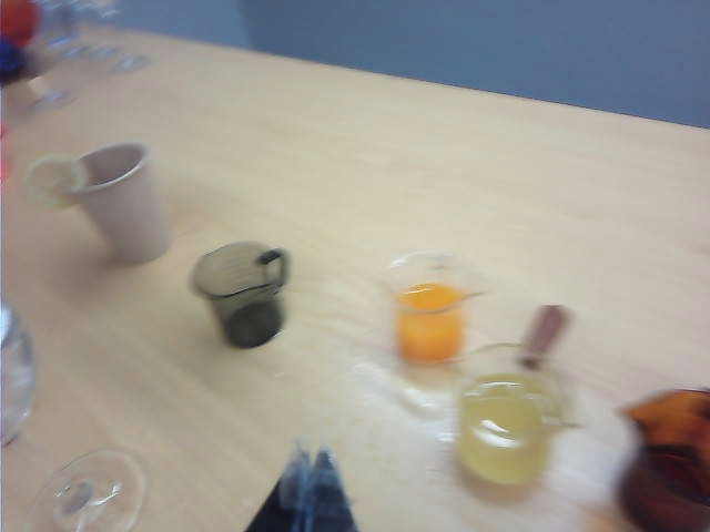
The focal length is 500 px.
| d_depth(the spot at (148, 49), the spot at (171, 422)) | 61.0 centimetres. |
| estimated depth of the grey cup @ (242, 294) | 35.4 centimetres. |
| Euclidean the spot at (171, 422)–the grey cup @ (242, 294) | 10.0 centimetres. |
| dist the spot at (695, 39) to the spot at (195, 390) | 103.6 centimetres. |
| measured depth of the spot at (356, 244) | 46.3 centimetres. |
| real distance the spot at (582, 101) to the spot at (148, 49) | 91.0 centimetres. |
